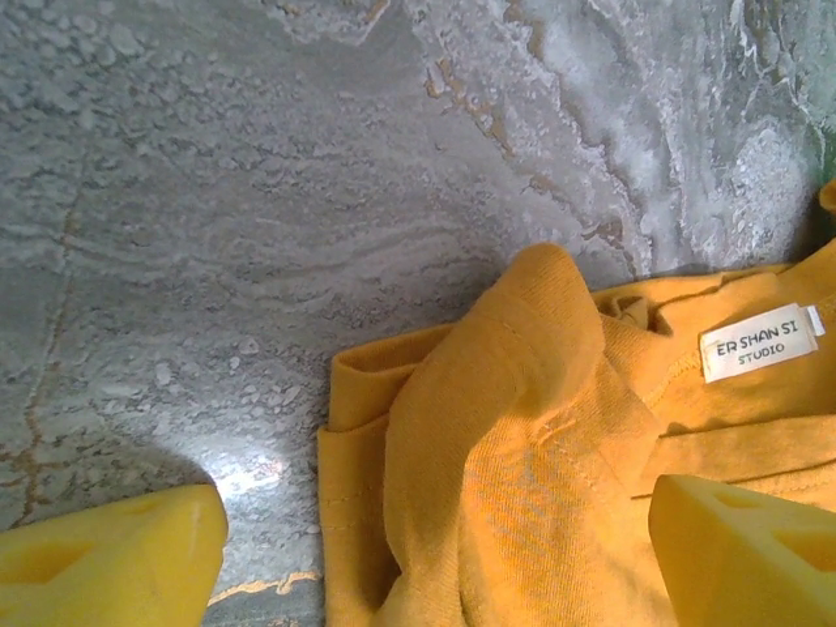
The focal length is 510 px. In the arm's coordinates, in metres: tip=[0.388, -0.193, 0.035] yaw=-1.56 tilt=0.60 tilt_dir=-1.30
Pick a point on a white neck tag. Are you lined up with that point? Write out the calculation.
White neck tag: pixel (760, 342)
Going straight down, the gripper lands at: (431, 507)
Error right in the picture ≈ 0.133 m
Error up in the picture ≈ 0.003 m
Picture right, in the arm's axes = (cos(yaw), sin(yaw)) = (cos(-1.56), sin(-1.56)) = (0.011, -1.000)
Picture up, in the arm's axes = (-sin(yaw), cos(yaw)) = (1.000, 0.011)
Move = error right × picture right + error up × picture up = 0.133 × (0.011, -1.000) + 0.003 × (1.000, 0.011) = (0.004, -0.133) m
Target = tip + move = (0.388, -0.193) + (0.004, -0.133) = (0.392, -0.326) m
Distance to move = √(0.004² + (-0.133)²) = 0.133 m
Lined up (within 0.02 m)? 0.133 ≥ 0.02, so no
